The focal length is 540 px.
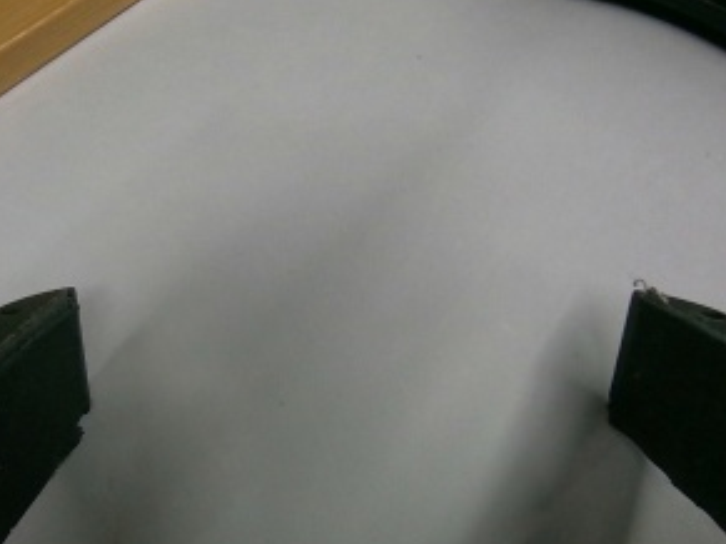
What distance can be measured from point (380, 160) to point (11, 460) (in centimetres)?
9.3

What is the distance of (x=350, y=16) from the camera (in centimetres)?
14.4

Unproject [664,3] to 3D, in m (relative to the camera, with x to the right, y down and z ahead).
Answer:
(0.079, -0.071, 0.153)

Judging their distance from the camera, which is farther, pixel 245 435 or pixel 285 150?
pixel 285 150

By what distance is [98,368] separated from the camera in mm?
98

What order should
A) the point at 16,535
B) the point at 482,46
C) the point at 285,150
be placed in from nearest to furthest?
the point at 16,535
the point at 285,150
the point at 482,46

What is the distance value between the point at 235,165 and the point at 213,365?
1.82 inches

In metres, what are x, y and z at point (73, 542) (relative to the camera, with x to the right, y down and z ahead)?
(-0.048, 0.046, 0.085)

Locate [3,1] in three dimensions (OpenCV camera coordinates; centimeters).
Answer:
(-8.7, -6.6, 12.1)

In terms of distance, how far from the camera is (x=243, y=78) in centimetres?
13.1

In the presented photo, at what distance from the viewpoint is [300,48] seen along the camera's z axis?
5.41 inches

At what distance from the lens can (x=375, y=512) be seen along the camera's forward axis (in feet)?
0.308

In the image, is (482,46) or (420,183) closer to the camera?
(420,183)

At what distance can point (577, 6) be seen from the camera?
6.06 inches

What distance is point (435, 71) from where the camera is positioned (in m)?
0.139

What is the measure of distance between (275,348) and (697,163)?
0.106 metres

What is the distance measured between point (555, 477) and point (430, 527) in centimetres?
2.5

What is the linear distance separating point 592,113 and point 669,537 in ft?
0.308

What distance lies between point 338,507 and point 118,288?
0.060 meters

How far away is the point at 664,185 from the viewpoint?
131 millimetres

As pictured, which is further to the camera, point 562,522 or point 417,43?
point 417,43

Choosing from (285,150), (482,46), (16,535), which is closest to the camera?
(16,535)

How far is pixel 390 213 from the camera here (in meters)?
0.120
